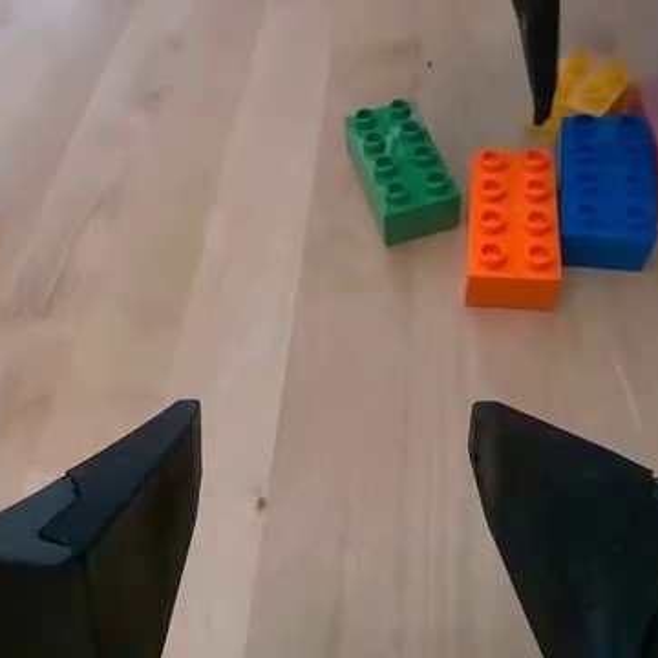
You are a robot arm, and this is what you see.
Versus the small orange block at column 514, row 227, is the small green studded brick at column 412, row 191 further right or further left in the image? Format: JSON
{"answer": "left"}

Will the fingertips go beyond the small green studded brick at column 412, row 191 if the gripper is pushed forward 0.06 m? Format: JSON
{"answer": false}

